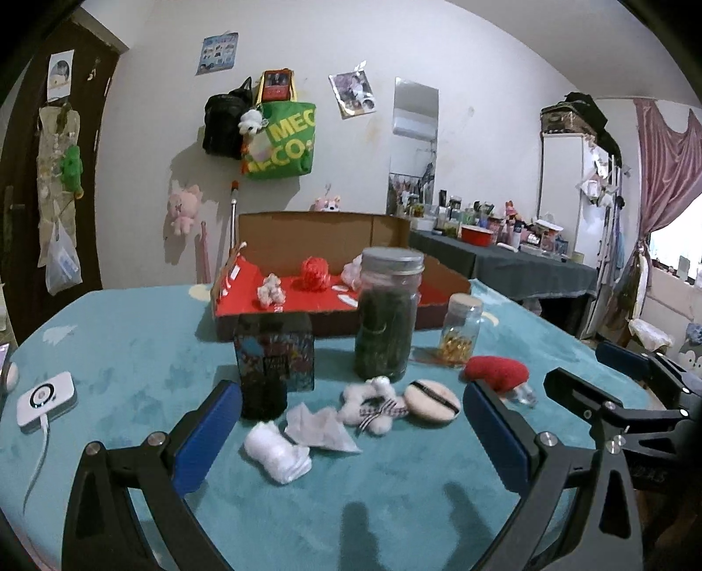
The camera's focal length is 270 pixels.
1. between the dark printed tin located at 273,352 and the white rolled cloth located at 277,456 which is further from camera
The dark printed tin
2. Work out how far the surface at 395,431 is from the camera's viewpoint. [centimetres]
19.9 cm
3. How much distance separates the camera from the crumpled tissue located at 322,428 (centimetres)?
17.8 cm
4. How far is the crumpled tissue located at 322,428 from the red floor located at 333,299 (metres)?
0.286 m
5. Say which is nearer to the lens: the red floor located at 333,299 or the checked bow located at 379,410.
The checked bow
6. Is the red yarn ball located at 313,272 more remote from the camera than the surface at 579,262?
No
